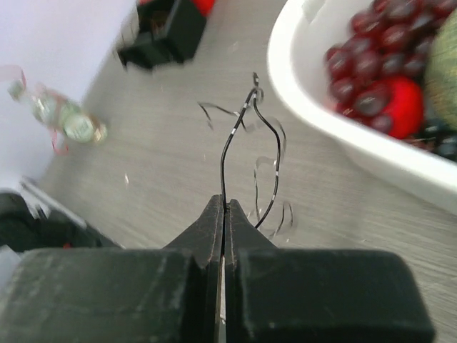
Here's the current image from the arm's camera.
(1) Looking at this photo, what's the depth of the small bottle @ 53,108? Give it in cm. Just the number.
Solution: 49.8
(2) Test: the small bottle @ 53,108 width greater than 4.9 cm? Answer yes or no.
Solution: yes
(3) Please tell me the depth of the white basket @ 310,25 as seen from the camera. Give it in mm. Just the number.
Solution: 228
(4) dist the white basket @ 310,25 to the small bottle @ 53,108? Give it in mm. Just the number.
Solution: 470
